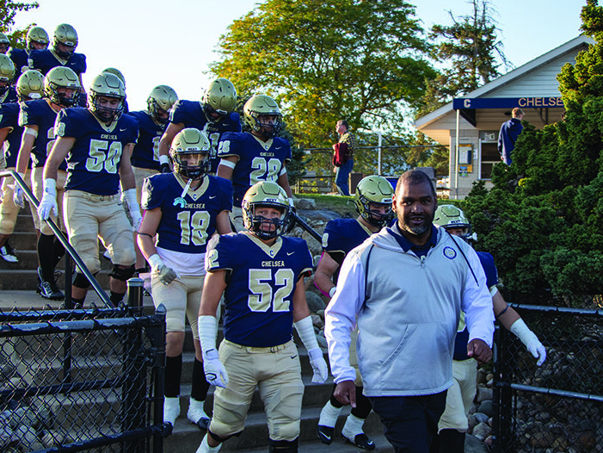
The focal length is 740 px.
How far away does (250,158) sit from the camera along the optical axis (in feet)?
23.4

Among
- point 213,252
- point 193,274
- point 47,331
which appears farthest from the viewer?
point 193,274

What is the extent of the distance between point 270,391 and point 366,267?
1.19m

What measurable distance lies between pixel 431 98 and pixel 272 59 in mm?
13030

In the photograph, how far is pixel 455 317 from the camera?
4006mm

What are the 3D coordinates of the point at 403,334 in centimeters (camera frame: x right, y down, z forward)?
(53, 56, 383)

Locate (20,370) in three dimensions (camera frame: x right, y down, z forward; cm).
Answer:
(-218, 112, 574)

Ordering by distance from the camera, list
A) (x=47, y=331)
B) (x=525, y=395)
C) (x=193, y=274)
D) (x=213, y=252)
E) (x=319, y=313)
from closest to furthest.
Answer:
(x=47, y=331) → (x=213, y=252) → (x=193, y=274) → (x=525, y=395) → (x=319, y=313)

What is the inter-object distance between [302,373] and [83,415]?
2125 mm

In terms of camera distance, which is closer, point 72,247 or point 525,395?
point 72,247

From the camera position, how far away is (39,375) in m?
5.47

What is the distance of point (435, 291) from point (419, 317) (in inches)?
6.8

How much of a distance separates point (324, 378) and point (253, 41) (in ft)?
105

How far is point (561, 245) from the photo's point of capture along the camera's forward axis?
6899mm

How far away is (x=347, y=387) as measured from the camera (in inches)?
145

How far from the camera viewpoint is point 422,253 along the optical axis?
396 cm

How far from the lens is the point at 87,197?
6.42m

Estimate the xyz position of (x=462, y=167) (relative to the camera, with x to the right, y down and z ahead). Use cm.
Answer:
(502, -184, 2330)

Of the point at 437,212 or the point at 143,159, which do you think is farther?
the point at 143,159

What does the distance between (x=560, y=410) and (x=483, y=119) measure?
56.0 feet

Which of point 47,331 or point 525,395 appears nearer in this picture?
point 47,331

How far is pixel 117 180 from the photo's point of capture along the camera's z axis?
6.71 meters

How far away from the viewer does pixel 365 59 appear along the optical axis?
3524 centimetres
